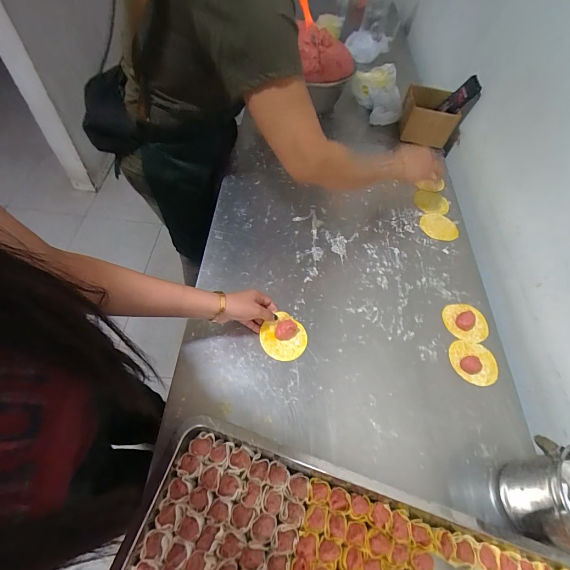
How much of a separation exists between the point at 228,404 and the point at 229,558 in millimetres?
189

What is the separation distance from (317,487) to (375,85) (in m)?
1.011

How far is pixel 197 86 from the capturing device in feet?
2.102

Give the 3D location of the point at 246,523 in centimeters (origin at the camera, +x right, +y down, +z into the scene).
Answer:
(-5.0, 30.5, 41.4)

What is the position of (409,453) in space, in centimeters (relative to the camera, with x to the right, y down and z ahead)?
(19.4, 26.3, 50.3)

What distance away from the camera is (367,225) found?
73.6cm

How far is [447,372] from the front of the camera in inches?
22.83

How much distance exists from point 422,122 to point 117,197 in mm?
1628

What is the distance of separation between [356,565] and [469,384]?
338 millimetres

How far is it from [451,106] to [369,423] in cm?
79.2

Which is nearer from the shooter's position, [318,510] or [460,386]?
[318,510]

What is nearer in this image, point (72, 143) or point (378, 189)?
point (378, 189)

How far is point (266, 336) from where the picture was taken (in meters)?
0.571

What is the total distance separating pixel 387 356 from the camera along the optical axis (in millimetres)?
580

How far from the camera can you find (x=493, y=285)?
26.34 inches

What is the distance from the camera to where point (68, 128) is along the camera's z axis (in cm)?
155.6

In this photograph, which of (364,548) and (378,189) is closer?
(364,548)

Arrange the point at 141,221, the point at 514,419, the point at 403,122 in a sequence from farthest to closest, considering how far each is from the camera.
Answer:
the point at 141,221, the point at 403,122, the point at 514,419

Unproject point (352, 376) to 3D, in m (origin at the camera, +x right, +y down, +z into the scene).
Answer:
(0.117, 0.157, 0.555)

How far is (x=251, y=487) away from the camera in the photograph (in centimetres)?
43.3

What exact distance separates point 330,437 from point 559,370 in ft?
1.313

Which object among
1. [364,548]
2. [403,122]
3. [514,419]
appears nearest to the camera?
[364,548]

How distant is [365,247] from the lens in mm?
706
